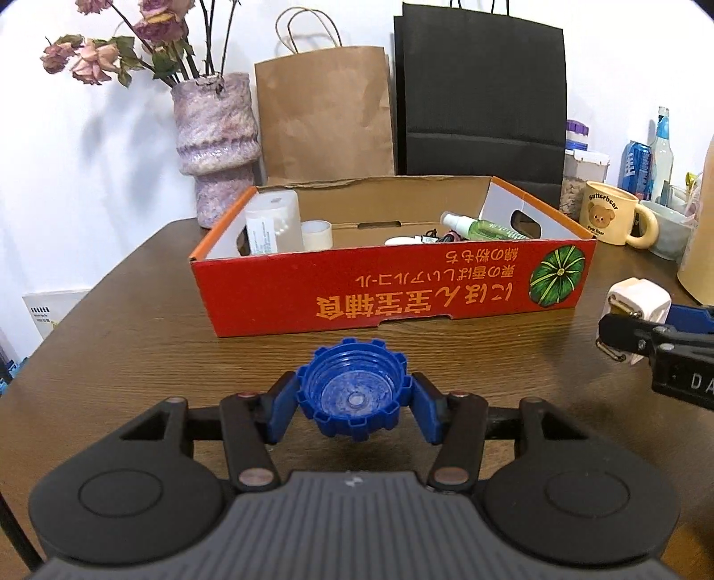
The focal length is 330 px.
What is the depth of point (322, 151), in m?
0.46
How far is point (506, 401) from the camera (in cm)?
18.7
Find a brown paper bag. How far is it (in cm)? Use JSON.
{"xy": [323, 103], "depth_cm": 43.1}
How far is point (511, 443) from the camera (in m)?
0.16
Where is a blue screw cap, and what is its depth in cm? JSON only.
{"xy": [355, 385], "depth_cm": 15.0}
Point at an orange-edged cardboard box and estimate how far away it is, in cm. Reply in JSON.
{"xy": [360, 283], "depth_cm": 23.2}
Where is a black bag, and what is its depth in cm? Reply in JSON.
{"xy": [479, 81], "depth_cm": 36.4}
